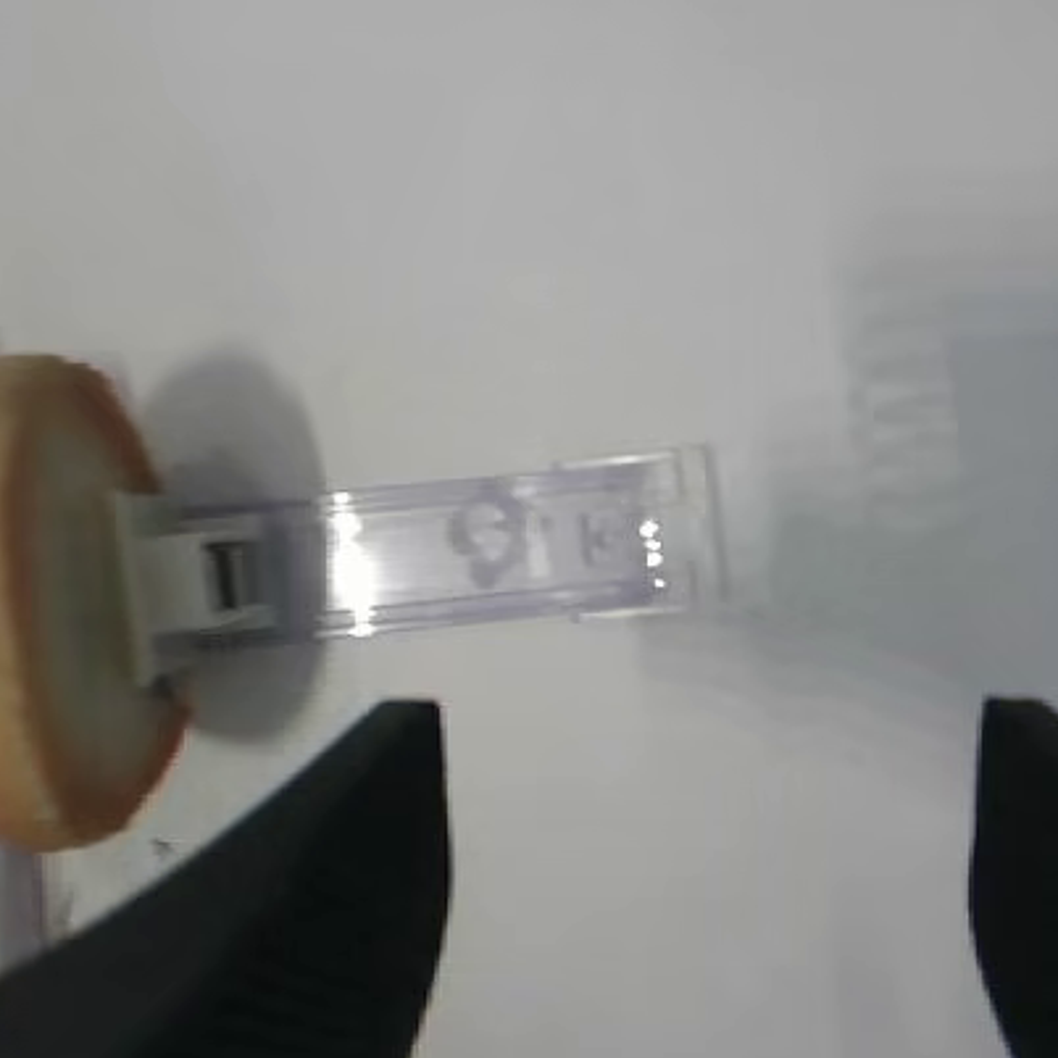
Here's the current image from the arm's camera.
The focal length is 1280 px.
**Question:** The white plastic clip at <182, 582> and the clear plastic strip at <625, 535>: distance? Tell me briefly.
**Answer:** Around 96 millimetres.

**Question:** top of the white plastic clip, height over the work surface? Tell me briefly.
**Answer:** It reaches 44 millimetres.

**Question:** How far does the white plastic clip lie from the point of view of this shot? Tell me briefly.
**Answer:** Roughly 262 millimetres from the viewpoint.

